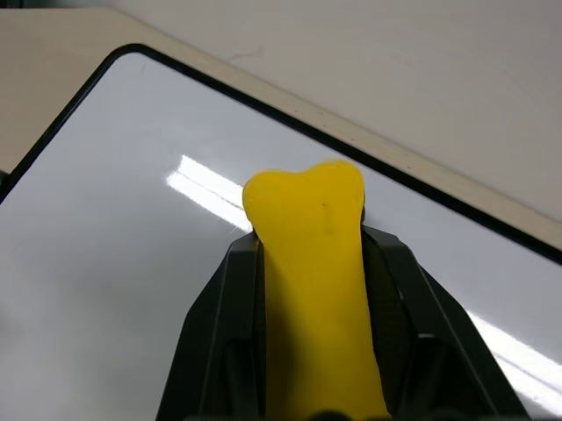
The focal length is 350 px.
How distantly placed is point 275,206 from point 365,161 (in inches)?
1.81

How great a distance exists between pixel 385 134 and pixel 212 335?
9.8 centimetres

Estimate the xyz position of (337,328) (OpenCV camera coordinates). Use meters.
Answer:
(0.014, 0.028, 0.082)

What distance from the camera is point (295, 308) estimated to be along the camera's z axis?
8.5 cm

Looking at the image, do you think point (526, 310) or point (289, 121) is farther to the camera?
point (289, 121)

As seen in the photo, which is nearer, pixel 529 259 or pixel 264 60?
pixel 529 259

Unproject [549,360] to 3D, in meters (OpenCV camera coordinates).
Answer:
(0.079, 0.044, 0.099)

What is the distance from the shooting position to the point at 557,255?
0.107 meters

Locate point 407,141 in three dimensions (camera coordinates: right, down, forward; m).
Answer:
(0.048, -0.026, 0.127)

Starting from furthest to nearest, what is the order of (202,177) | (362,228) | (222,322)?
(202,177) > (362,228) > (222,322)

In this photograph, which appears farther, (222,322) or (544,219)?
(544,219)

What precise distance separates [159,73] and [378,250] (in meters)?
0.115

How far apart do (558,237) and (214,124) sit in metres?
0.125

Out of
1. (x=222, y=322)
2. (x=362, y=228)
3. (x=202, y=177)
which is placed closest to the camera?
(x=222, y=322)

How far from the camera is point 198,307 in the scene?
69 mm

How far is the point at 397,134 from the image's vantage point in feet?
0.420

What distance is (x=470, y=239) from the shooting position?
0.362 ft

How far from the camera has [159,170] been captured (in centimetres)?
13.1

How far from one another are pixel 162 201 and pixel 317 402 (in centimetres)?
8.6

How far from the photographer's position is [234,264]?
7.8 cm

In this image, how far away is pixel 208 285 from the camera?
0.246 ft

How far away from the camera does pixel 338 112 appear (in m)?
0.133

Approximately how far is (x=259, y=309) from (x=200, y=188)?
0.225ft
